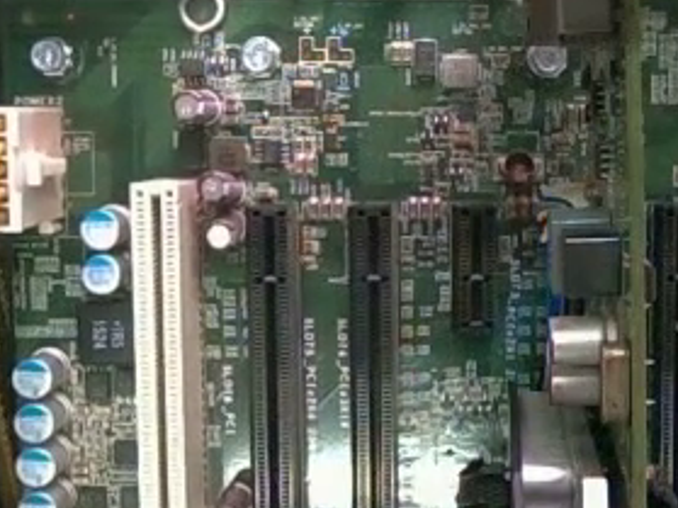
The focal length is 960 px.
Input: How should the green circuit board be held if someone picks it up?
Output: By its edges, avoiding the components
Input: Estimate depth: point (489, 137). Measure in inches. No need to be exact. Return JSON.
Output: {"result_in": 8}
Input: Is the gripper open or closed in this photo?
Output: Can't tell; no gripper is clearly visible
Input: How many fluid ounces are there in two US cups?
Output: Two US cups equal 16 US fluid ounces.
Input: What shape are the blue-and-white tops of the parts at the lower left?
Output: Round
